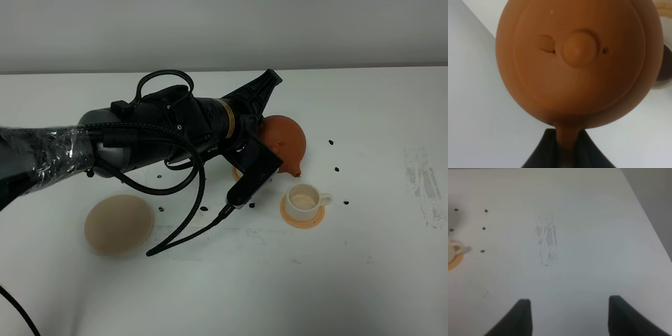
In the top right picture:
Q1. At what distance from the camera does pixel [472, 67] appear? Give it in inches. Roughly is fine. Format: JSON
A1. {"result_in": 19}

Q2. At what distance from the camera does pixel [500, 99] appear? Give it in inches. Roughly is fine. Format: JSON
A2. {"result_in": 19}

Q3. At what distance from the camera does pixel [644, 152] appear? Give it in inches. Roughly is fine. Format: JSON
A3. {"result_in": 13}

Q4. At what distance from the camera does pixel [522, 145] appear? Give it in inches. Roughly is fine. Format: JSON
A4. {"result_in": 18}

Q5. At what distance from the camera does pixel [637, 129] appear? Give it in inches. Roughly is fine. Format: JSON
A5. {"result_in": 12}

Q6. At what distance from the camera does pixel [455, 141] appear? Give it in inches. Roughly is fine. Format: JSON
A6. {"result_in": 17}

